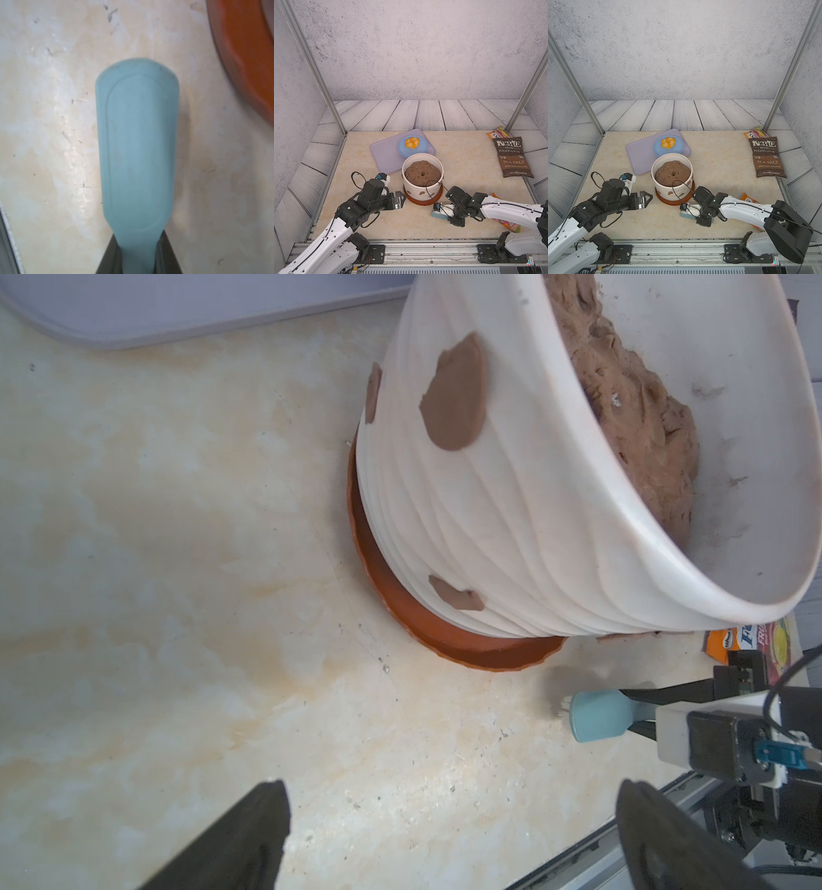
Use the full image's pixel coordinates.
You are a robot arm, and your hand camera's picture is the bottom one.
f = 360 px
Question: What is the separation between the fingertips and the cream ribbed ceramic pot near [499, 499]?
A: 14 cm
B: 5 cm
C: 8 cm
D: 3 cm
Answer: C: 8 cm

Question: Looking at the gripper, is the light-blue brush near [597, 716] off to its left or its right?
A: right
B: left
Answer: A: right

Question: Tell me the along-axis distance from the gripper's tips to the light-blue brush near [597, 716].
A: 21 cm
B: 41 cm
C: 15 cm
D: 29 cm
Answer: C: 15 cm

